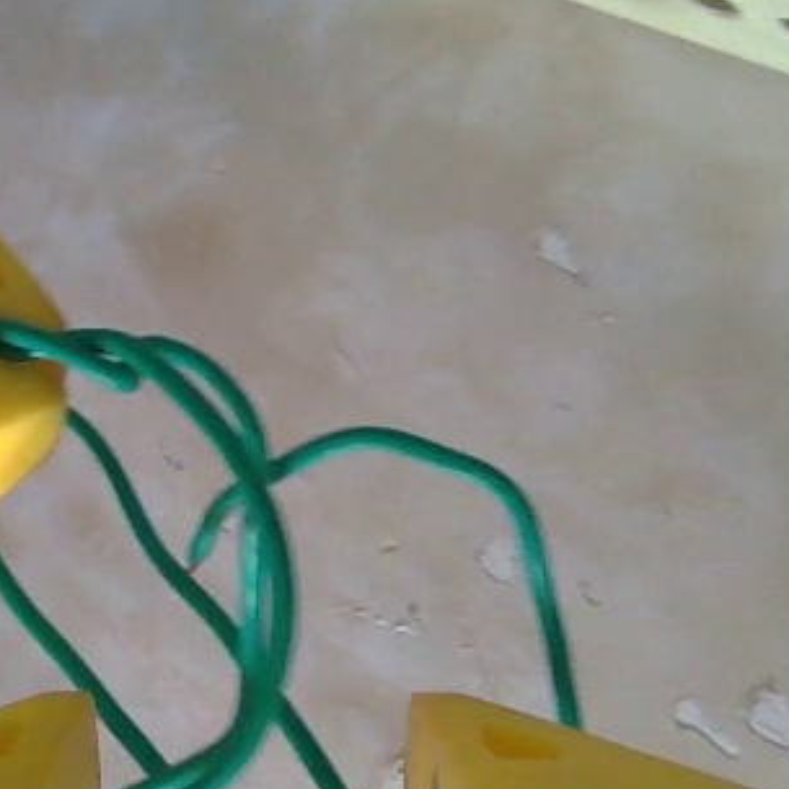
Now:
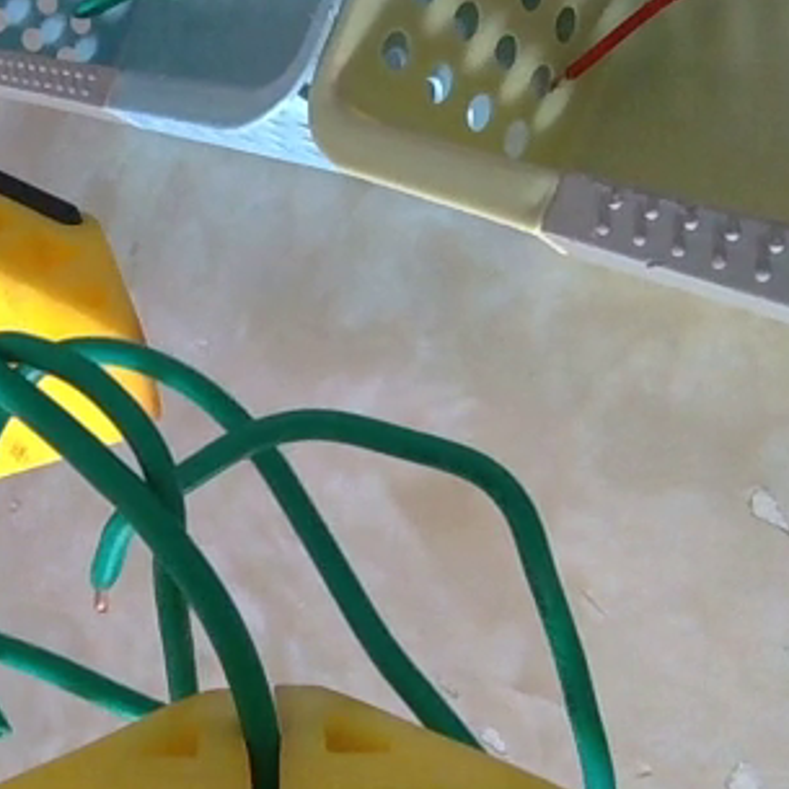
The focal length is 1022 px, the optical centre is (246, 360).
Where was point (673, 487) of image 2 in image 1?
[453, 226]
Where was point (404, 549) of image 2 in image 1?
[134, 299]
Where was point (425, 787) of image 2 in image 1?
on the gripper
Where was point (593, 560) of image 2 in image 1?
[353, 309]
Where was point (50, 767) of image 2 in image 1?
on the gripper
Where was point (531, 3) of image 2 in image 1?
out of view
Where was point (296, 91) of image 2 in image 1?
out of view
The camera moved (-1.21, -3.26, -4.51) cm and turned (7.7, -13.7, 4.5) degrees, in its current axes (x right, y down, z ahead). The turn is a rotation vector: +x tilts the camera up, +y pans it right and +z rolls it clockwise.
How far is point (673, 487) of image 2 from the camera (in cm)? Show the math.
In image 1: (453, 226)
Lens distortion: small
Without the rotation = (453, 226) rotated by (-7.7, 13.7, -4.5) degrees = (715, 332)
Shift in y = 332 − 487 = -155 px
Pixels from centre = 332 − 360 = -28 px
Depth = (focal length × move down − pixels from centre × move ahead) / shift = (1022 × (-3.26) − (-28) × (-4.51)) / (-155) = (-3331.72 − 126.28) / (-155) = -3458 / (-155) = 22.3 cm
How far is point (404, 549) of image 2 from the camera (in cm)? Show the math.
In image 1: (134, 299)
Lens distortion: small
Without the rotation = (134, 299) rotated by (-7.7, 13.7, -4.5) degrees = (381, 436)
Shift in y = 436 − 549 = -113 px
Pixels from centre = 436 − 360 = 76 px
Depth = (focal length × move down − pixels from centre × move ahead) / shift = (1022 × (-3.26) − 76 × (-4.51)) / (-113) = (-3331.72 − (-342.76)) / (-113) = -2988.96 / (-113) = 26.5 cm
